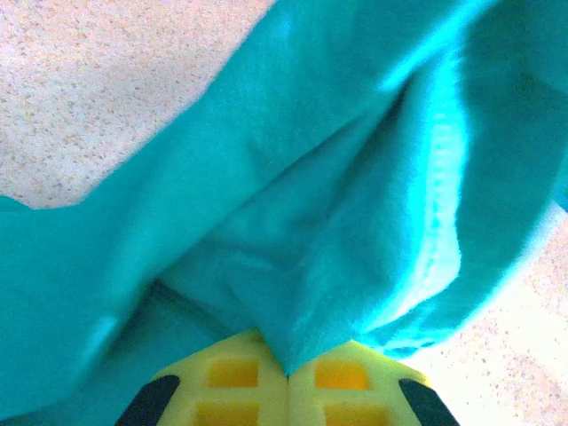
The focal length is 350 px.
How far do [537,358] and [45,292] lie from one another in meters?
0.410

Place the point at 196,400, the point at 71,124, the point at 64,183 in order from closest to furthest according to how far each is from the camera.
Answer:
the point at 196,400, the point at 64,183, the point at 71,124

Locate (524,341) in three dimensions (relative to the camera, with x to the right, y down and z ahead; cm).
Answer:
(23.5, 12.6, 33.4)

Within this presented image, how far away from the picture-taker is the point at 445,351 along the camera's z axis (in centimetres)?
29.2

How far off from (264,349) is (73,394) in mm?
148

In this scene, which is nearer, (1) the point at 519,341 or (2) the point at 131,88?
(2) the point at 131,88

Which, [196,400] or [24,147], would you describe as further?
[24,147]

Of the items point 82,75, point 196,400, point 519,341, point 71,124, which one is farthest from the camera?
point 519,341

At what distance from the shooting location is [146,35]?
344 mm

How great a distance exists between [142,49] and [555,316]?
1.680 feet

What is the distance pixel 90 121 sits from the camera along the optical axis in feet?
0.889

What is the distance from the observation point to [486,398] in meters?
0.283

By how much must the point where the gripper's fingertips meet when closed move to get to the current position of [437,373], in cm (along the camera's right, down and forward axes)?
(12.3, 9.6, 18.4)

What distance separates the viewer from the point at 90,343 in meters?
0.164

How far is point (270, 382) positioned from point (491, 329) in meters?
0.339

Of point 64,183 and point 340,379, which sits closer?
point 340,379

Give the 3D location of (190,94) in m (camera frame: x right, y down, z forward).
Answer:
(-0.089, -0.112, 0.327)

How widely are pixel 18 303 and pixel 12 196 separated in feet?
0.269

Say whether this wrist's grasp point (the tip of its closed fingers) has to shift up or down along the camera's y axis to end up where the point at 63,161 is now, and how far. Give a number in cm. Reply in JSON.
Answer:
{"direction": "up", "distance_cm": 7.1}

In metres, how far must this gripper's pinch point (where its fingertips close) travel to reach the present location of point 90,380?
0.135

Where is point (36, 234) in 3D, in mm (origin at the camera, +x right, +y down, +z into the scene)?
(-139, 13, 192)

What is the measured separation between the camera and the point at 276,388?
0.198 ft

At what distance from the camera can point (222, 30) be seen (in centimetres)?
39.8

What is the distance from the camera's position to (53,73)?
0.918 feet

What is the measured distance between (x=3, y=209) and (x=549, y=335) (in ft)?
1.591

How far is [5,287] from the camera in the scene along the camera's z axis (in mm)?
178

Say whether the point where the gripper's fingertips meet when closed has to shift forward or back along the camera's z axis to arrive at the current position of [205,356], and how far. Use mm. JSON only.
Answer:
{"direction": "back", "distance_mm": 23}
